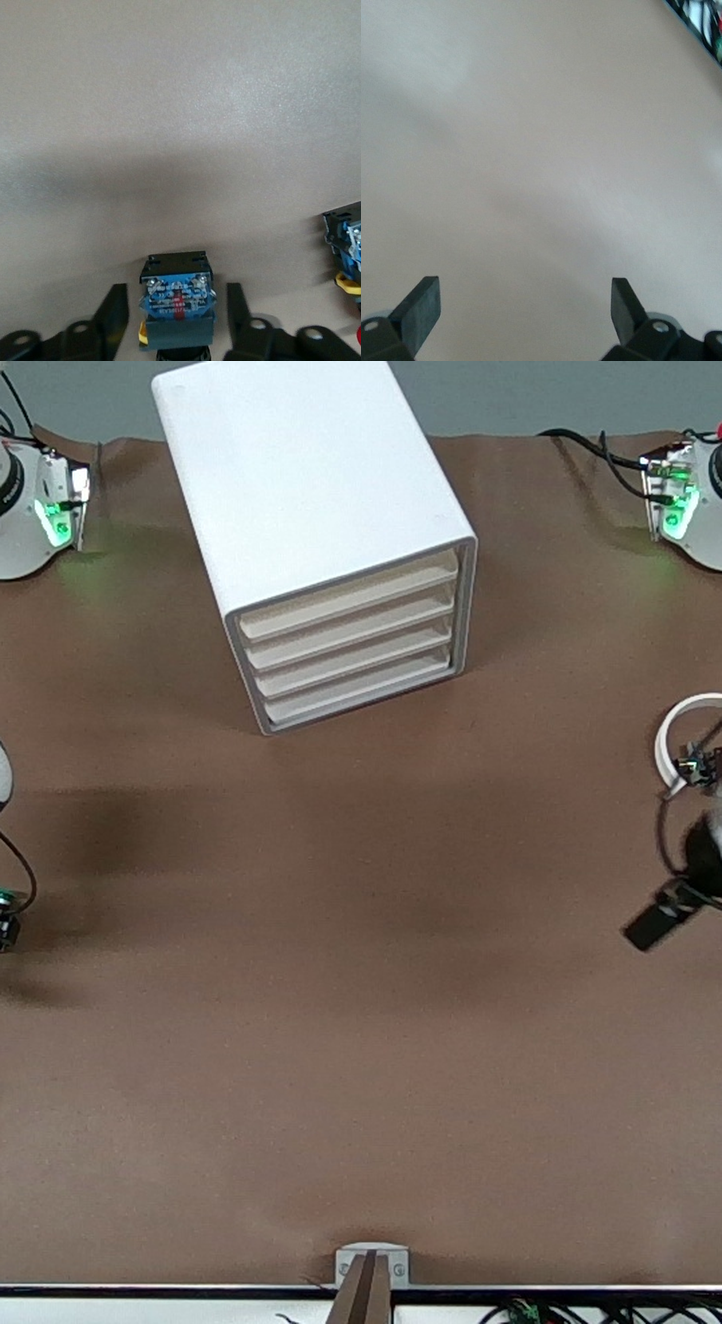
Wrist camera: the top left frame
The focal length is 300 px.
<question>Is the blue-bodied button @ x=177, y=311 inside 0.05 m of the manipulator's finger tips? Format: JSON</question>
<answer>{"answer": true}</answer>
